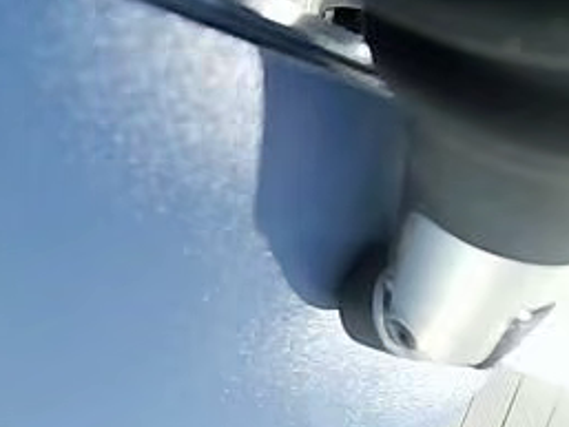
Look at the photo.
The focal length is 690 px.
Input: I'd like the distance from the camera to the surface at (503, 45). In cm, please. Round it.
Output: 6 cm.
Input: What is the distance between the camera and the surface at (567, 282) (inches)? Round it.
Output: 3 in.
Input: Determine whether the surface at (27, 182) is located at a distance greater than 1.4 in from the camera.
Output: Yes.
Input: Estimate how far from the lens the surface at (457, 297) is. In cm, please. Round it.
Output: 9 cm.
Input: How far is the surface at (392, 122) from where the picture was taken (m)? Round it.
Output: 0.10 m.
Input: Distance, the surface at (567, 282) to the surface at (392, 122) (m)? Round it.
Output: 0.03 m.
